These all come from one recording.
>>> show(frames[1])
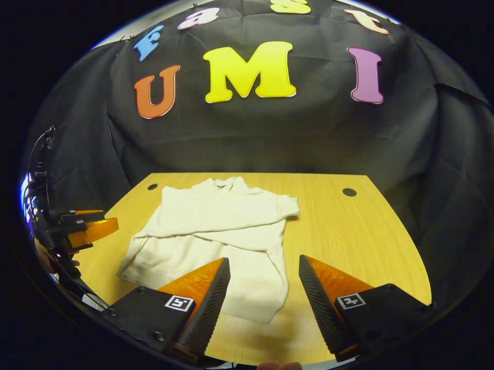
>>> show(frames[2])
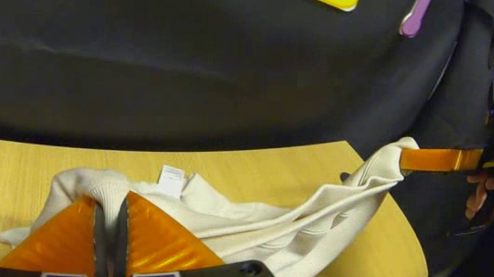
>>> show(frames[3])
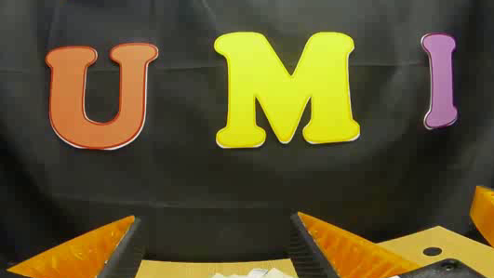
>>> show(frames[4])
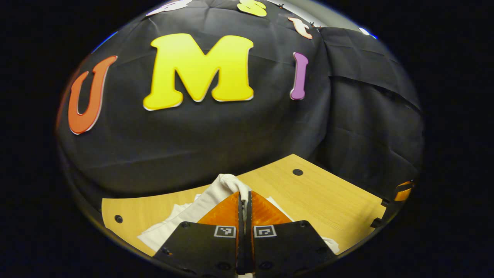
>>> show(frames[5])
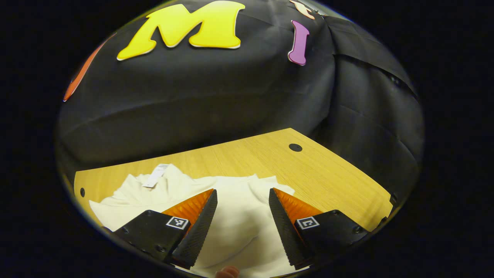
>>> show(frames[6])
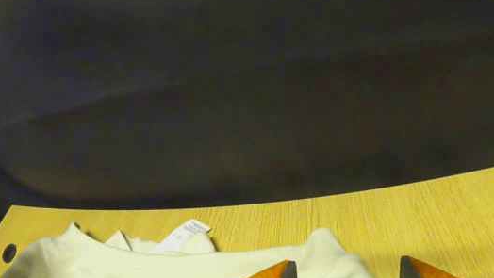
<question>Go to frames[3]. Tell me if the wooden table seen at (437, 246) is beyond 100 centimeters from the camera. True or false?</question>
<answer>False</answer>
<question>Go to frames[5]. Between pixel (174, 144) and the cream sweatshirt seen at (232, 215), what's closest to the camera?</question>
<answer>The cream sweatshirt seen at (232, 215)</answer>
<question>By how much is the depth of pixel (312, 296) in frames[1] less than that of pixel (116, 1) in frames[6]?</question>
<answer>17.6 centimeters</answer>
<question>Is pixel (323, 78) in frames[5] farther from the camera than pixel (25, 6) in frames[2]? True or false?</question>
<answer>True</answer>
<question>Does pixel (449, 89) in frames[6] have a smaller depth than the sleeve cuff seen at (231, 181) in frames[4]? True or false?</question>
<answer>False</answer>
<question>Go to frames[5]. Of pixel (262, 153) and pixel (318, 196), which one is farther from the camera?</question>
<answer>Pixel (262, 153)</answer>
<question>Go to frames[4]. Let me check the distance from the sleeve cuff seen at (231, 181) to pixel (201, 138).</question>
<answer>~27.7 centimeters</answer>
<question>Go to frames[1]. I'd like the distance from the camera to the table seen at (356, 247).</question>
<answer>~30.3 centimeters</answer>
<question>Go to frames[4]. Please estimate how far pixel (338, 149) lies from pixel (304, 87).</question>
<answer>~53.3 centimeters</answer>
